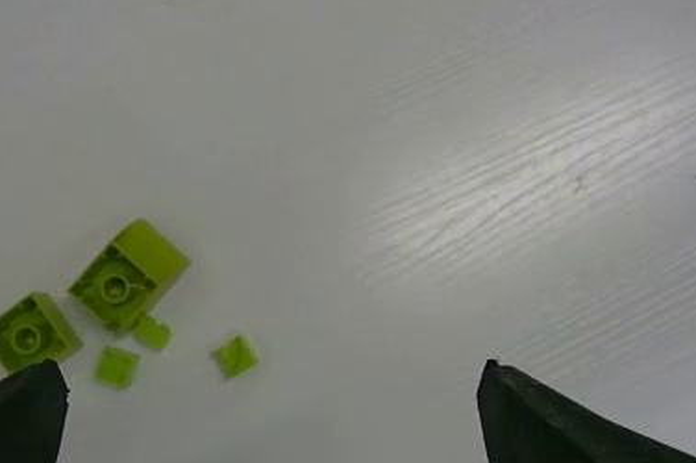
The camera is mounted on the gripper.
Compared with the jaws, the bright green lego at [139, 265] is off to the left.
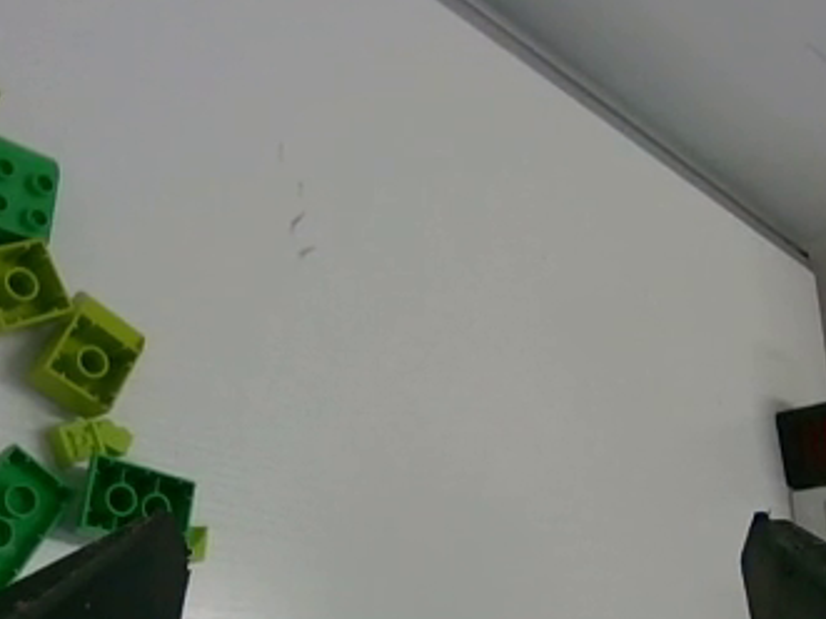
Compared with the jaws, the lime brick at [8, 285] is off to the left.
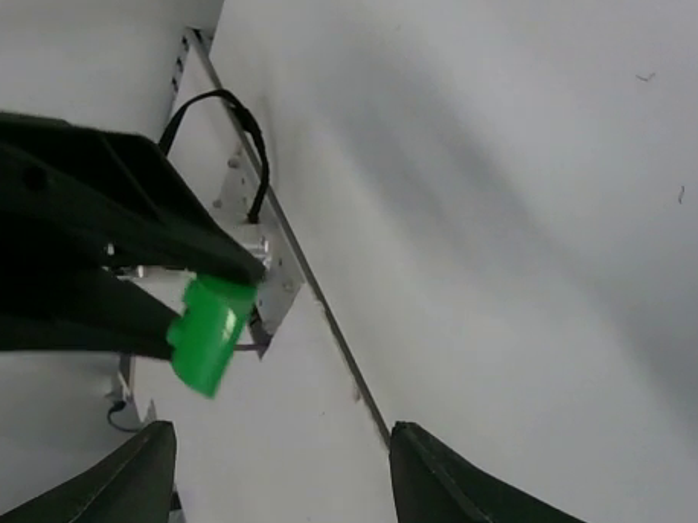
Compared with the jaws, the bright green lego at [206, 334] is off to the left.
